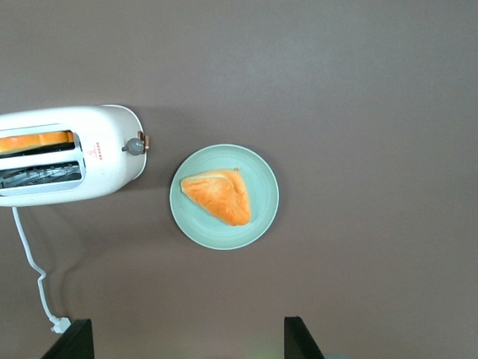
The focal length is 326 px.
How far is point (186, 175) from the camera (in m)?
0.595
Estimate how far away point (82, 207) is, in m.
0.622
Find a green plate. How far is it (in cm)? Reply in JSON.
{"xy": [264, 216], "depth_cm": 61.2}
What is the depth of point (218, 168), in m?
0.595
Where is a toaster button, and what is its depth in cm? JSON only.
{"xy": [136, 146], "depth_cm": 45.1}
